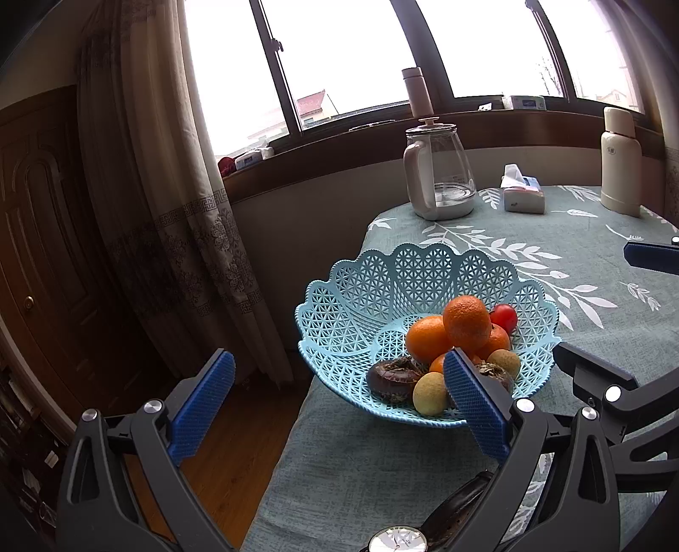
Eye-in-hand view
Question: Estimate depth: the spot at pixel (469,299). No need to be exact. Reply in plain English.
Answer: As far as I can tell, the spot at pixel (469,299) is 167 millimeters from the camera.

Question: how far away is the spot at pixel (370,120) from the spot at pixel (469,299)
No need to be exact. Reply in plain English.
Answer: The segment joining the spot at pixel (469,299) and the spot at pixel (370,120) has a length of 823 millimeters.

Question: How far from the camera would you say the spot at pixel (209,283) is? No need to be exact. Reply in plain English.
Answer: The spot at pixel (209,283) appears at a camera distance of 990 millimeters.

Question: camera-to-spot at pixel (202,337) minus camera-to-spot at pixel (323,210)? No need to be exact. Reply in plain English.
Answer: Measured from the camera, the spot at pixel (202,337) sits behind the spot at pixel (323,210) by 267 millimeters.

